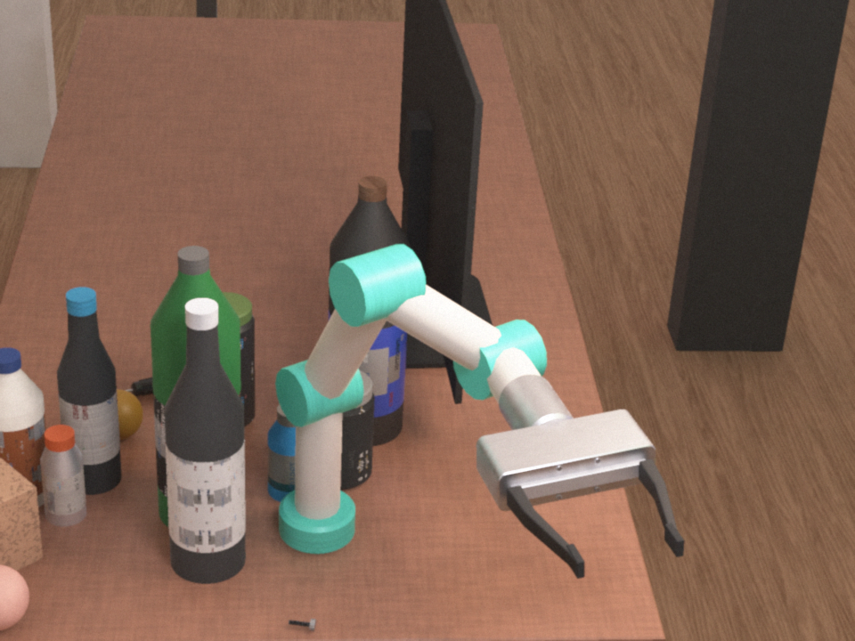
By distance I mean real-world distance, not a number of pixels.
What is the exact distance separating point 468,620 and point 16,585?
1.427 ft

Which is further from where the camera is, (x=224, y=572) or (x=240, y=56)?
(x=240, y=56)

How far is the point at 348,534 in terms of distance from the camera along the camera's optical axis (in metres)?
1.71

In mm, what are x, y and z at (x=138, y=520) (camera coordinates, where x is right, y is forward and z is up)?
(-303, 1735, -210)

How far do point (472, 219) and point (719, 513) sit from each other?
51.99 inches

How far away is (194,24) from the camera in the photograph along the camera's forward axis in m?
2.93

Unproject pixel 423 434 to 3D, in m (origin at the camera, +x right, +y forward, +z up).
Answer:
(-0.005, 1.894, -0.130)

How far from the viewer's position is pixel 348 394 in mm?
1625

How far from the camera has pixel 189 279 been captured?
62.66 inches

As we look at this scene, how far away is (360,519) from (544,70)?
9.581 ft

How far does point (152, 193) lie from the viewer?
236.9cm

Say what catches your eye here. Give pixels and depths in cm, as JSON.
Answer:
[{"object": "bottle", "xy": [205, 458], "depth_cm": 157.4}]

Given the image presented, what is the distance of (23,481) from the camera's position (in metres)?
1.64

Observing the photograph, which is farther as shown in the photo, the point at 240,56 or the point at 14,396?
the point at 240,56

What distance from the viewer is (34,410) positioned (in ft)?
5.54

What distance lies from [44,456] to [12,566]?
0.12 m

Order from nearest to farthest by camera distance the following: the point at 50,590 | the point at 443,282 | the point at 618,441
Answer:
the point at 618,441 < the point at 50,590 < the point at 443,282

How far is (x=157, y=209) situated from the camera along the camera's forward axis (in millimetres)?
2328
